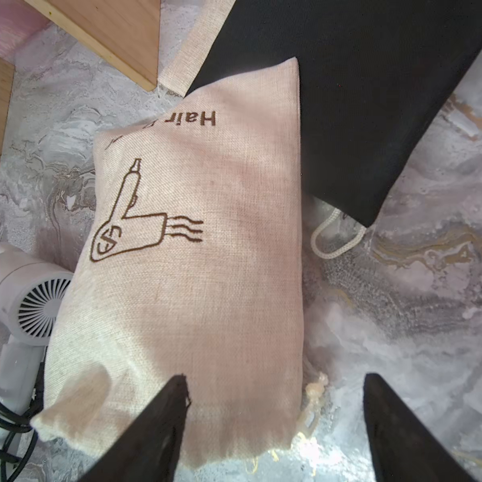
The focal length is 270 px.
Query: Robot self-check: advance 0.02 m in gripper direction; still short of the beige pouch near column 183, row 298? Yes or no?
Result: yes
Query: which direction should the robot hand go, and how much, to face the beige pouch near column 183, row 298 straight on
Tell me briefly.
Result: The offset is 0.044 m to the left and 0.004 m up.
